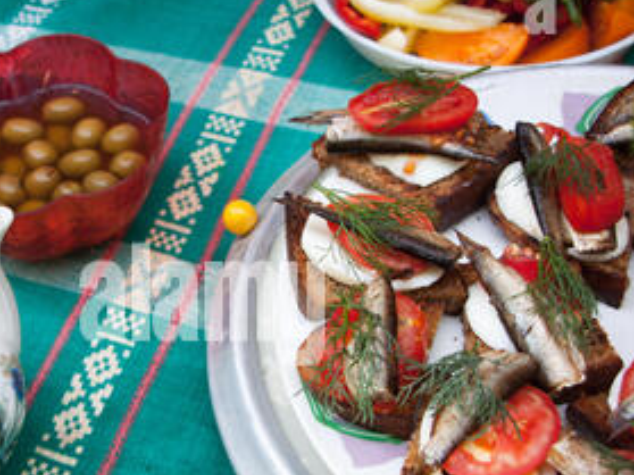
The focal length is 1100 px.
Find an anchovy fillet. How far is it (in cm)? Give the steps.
Pixel: (385, 142)
Edge pixels: (292, 121), (498, 160)
Span in pixels = √((498 − 292)² + (160 − 121)²) = 210 px
Physical span ≈ 9.8 cm
Depth = focal length × physical span / span in pixels = 1100 × 9.8 / 210 = 51.3 cm
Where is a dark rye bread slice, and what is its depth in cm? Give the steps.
Pixel: (444, 189)
Edge pixels: (321, 167), (514, 157)
Span in pixels = √((514 − 321)² + (167 − 157)²) = 193 px
Physical span ≈ 8.9 cm
Depth = focal length × physical span / span in pixels = 1100 × 8.9 / 193 = 50.7 cm
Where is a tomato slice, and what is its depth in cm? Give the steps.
Pixel: (405, 96)
Edge pixels: (348, 110), (476, 107)
Span in pixels = √((476 − 348)² + (110 − 107)²) = 128 px
Physical span ≈ 5.9 cm
Depth = focal length × physical span / span in pixels = 1100 × 5.9 / 128 = 50.7 cm
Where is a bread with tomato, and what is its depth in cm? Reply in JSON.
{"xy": [482, 469], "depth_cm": 40.8}
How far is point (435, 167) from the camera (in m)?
0.51
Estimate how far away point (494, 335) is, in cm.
45.9
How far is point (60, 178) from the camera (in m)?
0.53
